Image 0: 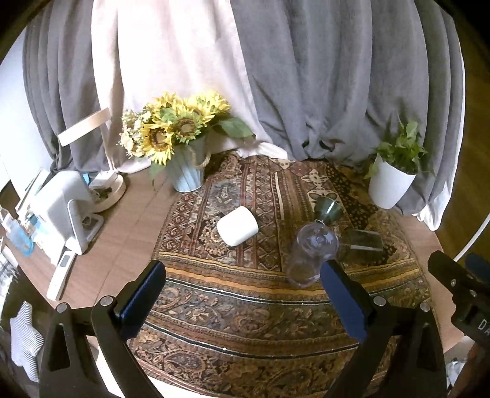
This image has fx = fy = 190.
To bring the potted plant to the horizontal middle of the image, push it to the right.
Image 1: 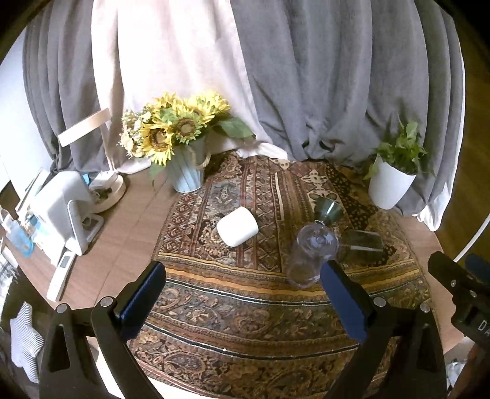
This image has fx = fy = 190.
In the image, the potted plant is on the left.
